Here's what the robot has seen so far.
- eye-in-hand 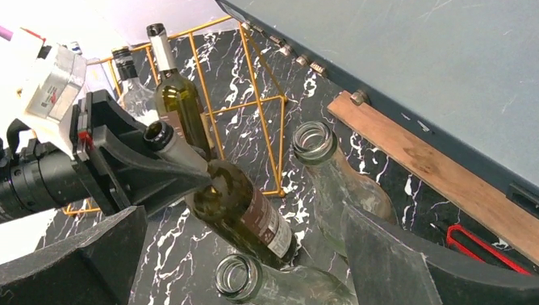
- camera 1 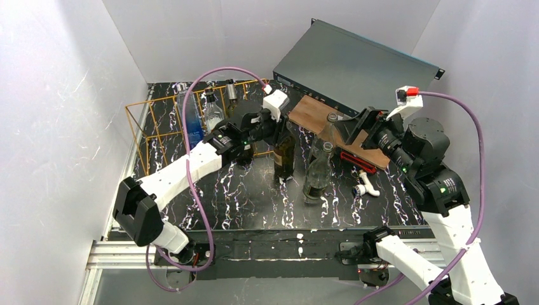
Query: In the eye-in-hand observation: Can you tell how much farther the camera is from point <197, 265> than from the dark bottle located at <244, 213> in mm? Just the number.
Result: 189
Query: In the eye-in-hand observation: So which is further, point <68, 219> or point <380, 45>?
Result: point <68, 219>
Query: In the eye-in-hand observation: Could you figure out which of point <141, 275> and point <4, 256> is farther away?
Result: point <4, 256>
